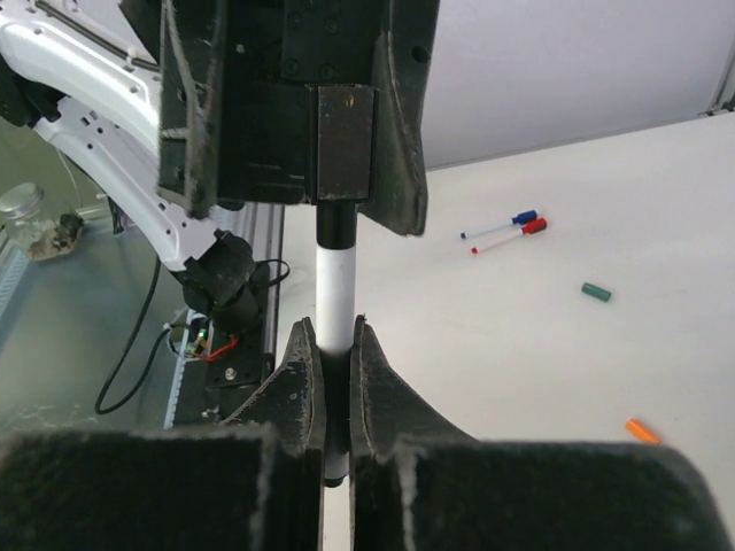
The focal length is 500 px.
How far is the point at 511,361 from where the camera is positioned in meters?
0.555

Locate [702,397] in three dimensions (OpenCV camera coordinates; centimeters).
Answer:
(32.6, 11.9, 49.4)

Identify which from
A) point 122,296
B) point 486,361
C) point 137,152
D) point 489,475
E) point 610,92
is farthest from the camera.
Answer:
point 610,92

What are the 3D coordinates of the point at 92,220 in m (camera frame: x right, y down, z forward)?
(-0.504, -0.100, 0.881)

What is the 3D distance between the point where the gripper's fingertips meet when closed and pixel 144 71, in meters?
0.303

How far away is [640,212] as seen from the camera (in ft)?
2.169

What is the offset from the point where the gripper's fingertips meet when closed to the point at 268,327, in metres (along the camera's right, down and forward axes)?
(-0.122, 0.052, 0.496)

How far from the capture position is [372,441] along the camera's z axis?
69 millimetres

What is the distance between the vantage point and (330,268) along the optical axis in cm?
10.9

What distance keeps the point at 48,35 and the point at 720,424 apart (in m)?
0.662

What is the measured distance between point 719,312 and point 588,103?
0.408m

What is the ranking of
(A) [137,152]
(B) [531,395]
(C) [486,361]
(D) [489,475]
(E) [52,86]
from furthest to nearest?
(C) [486,361], (B) [531,395], (A) [137,152], (E) [52,86], (D) [489,475]

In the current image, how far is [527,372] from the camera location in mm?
544

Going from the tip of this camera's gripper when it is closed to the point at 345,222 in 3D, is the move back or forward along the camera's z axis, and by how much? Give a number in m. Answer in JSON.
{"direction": "back", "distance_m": 0.043}

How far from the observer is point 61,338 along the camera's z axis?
70.3 centimetres

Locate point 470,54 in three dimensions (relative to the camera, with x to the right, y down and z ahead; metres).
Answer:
(0.150, -0.324, 0.730)

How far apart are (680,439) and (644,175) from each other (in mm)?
386

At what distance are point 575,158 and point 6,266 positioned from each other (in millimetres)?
967

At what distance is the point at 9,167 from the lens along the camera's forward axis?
96.6cm

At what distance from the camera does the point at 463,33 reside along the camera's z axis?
2.320ft

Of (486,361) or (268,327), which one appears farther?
(268,327)

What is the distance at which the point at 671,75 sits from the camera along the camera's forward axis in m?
0.778

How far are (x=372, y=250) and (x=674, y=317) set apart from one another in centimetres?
37.1

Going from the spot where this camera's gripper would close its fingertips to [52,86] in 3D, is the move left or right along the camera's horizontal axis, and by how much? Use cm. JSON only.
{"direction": "left", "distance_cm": 26.8}

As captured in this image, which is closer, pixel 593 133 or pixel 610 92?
pixel 610 92

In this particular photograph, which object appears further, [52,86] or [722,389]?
[722,389]

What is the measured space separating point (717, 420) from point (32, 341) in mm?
861
